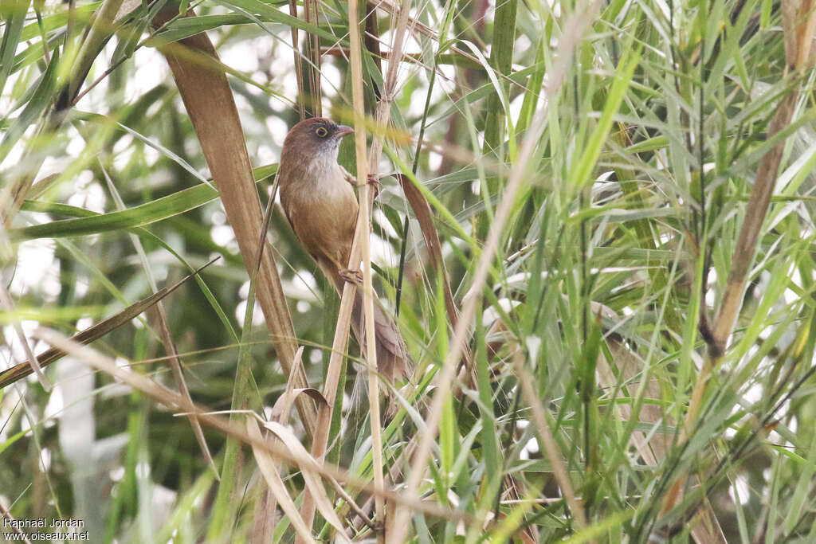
distance from camera to the brown stalk at (x=230, y=427)	26 inches.
